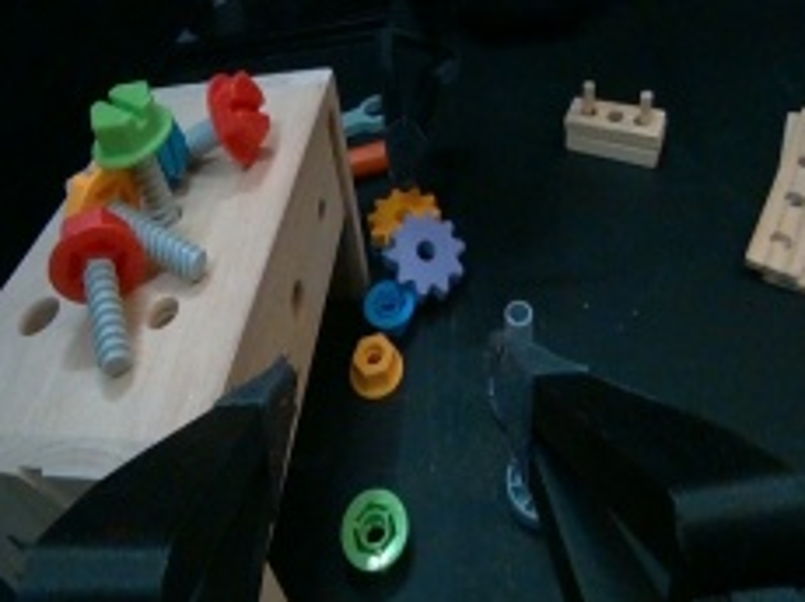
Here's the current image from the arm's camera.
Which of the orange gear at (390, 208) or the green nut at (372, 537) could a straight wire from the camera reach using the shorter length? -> the green nut
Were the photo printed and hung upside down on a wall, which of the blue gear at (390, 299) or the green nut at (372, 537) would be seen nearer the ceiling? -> the green nut
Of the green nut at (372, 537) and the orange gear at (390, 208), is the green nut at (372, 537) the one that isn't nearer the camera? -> no
